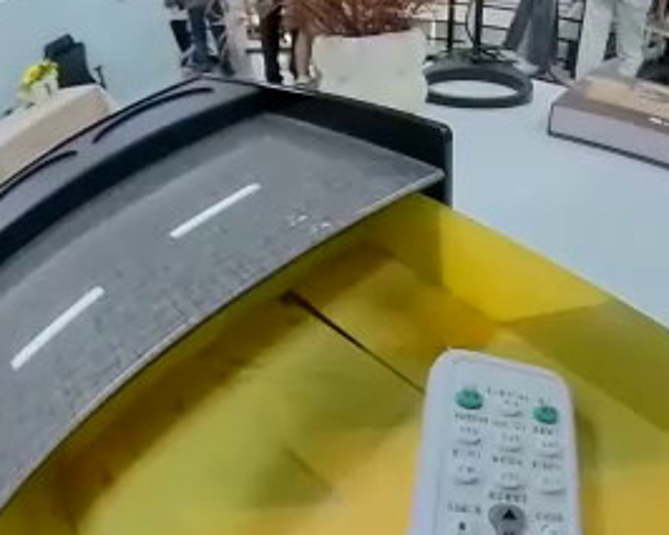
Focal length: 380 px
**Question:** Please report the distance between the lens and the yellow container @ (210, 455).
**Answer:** Approximately 14.3 cm

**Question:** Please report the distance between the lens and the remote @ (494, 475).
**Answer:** Approximately 7.8 cm

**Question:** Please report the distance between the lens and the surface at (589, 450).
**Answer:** Approximately 10.2 cm

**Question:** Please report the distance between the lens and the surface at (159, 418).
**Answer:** Approximately 16.3 cm

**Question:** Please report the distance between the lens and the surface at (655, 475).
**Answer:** Approximately 8.5 cm

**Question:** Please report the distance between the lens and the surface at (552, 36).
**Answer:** Approximately 248.2 cm

